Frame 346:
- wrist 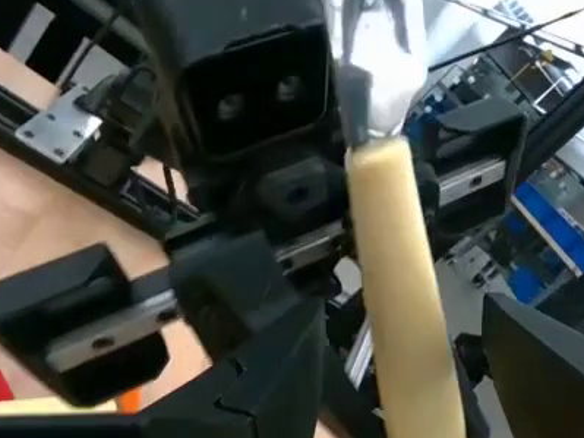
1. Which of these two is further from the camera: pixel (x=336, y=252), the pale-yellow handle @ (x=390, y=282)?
Pixel (x=336, y=252)
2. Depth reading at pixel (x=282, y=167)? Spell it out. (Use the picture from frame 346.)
Seventeen centimetres
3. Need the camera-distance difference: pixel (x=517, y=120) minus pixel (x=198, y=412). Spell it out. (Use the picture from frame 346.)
Eleven centimetres
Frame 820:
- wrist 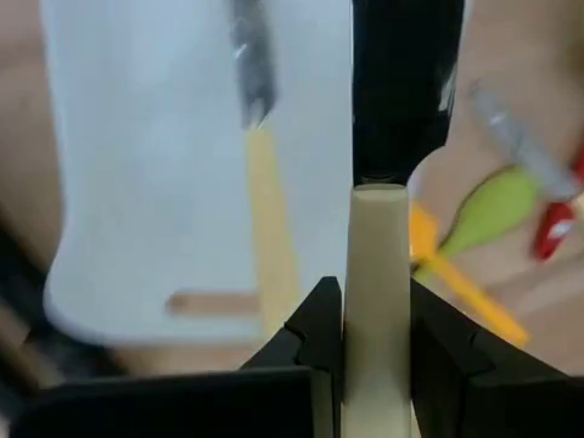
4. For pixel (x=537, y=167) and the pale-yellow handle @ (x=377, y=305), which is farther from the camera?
Pixel (x=537, y=167)
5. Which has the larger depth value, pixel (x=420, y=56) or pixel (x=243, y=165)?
Pixel (x=243, y=165)
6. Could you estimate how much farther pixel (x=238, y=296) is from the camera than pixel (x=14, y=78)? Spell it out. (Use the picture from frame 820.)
Seven centimetres
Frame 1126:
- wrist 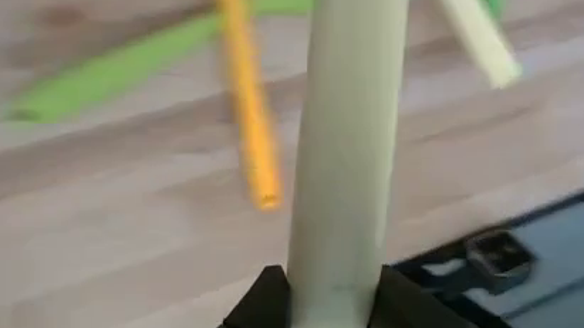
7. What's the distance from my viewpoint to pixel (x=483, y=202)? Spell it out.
Thirty-nine centimetres
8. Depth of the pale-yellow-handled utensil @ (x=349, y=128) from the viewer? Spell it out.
Nine centimetres
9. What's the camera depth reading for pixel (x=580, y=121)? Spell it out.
Thirty-nine centimetres
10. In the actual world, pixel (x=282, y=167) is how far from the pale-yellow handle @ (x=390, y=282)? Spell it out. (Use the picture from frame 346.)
Eight centimetres
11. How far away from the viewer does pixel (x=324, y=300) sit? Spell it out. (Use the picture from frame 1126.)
Nine centimetres
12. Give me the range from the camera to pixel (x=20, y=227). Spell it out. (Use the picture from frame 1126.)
Twenty-three centimetres
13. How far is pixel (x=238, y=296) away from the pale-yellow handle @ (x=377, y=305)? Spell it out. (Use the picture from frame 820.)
Nineteen centimetres
